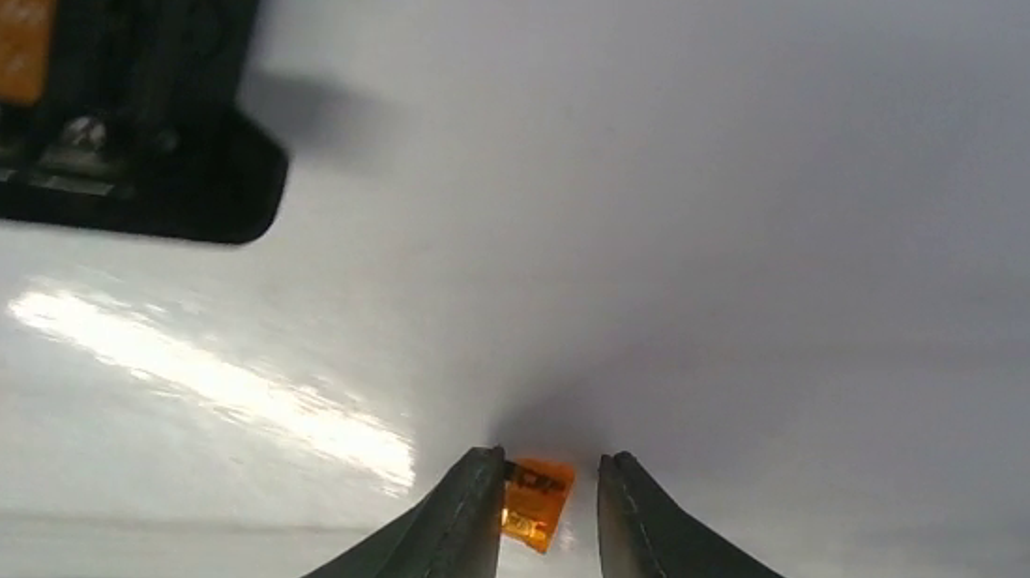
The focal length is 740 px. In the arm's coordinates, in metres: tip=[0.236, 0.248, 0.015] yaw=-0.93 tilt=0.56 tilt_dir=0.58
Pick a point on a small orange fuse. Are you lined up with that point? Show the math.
Small orange fuse: at (540, 485)
Going straight down, the gripper lands at: (535, 465)
Error right in the picture ≈ 0.001 m
Error up in the picture ≈ -0.003 m
Picture right, in the arm's axes = (cos(yaw), sin(yaw)) = (cos(-0.93), sin(-0.93)) = (0.598, -0.802)
Picture up, in the arm's axes = (-sin(yaw), cos(yaw)) = (0.802, 0.598)
Move = error right · picture right + error up · picture up = 0.001 · (0.598, -0.802) + (-0.003) · (0.802, 0.598) = (-0.002, -0.003) m
New position = tip + move = (0.236, 0.248) + (-0.002, -0.003) = (0.234, 0.245) m
Length of the move = √((-0.002)² + (-0.003)²) = 0.004 m
Lined up (within 0.02 m)? 0.004 < 0.02, so yes
